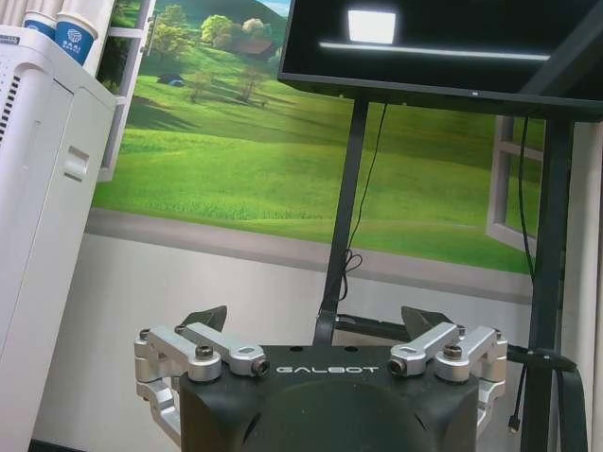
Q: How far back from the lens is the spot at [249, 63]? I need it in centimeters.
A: 121.4cm
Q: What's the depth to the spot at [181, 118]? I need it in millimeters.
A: 1202mm
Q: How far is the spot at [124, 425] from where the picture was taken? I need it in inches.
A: 42.0in
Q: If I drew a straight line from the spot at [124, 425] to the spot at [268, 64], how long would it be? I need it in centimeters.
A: 119.5cm
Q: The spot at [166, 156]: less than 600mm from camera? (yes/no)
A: No
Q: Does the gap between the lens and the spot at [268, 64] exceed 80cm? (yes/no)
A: Yes
